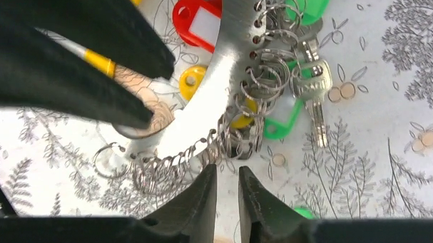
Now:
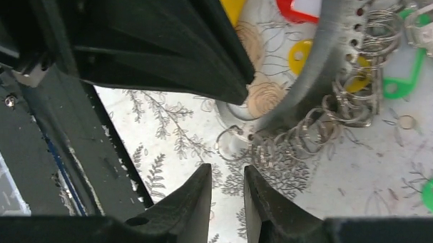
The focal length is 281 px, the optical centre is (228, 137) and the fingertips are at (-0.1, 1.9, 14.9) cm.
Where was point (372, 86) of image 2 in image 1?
[255, 126]
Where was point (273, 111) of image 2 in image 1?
[160, 132]
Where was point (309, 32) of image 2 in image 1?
[204, 58]
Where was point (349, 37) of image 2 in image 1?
[241, 77]
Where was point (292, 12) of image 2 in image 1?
[188, 34]
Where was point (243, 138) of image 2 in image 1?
[125, 155]
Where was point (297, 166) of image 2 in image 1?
[178, 187]
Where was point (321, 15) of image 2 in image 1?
[217, 45]
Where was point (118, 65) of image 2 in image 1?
out of view
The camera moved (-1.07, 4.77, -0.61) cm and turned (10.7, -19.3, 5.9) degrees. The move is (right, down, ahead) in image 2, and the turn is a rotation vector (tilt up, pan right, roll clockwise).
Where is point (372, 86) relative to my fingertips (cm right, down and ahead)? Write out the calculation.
Match in image 1: (255, 126)
Lens distortion: small
Corrected for the turn = (255, 126) rotated by (-10.7, 19.3, -5.9) degrees = (360, 172)
Parallax in y = 172 − 86 = 86 px
Pixels from centre = 172 − 137 = 35 px
Depth = (focal length × move down − pixels from centre × move ahead) ÷ parallax = (281 × 4.77 − 35 × (-0.61)) ÷ 86 = (1340.37 − (-21.35)) ÷ 86 = 1361.72 ÷ 86 = 15.8 cm
Right of the camera = (x − centre x) × depth ÷ focal length = (372 − 228) × 15.8 ÷ 281 = 8.1 cm
Down from the camera = (y − centre y) × depth ÷ focal length = (86 − 137) × 15.8 ÷ 281 = -2.9 cm
Offset = (right, down, depth) − fingertips = (8.1, -2.9, 15.8) − (-0.1, 1.9, 14.9) = (8.2, -4.8, 0.9) cm
Between the fingers? no
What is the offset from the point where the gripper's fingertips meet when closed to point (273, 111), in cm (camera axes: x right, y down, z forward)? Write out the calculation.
Match in image 1: (160, 132)
Lens distortion: small
Corrected for the turn = (160, 132) rotated by (-10.7, 19.3, -5.9) degrees = (258, 187)
Parallax in y = 187 − 111 = 76 px
Pixels from centre = 187 − 137 = 50 px
Depth = (focal length × move down − pixels from centre × move ahead) ÷ parallax = (281 × 4.77 − 50 × (-0.61)) ÷ 76 = (1340.37 − (-30.5)) ÷ 76 = 1370.87 ÷ 76 = 18.0 cm
Right of the camera = (x − centre x) × depth ÷ focal length = (273 − 228) × 18.0 ÷ 281 = 2.9 cm
Down from the camera = (y − centre y) × depth ÷ focal length = (111 − 137) × 18.0 ÷ 281 = -1.7 cm
Offset = (right, down, depth) − fingertips = (2.9, -1.7, 18.0) − (-0.1, 1.9, 14.9) = (3.0, -3.6, 3.1) cm
Between the fingers? no
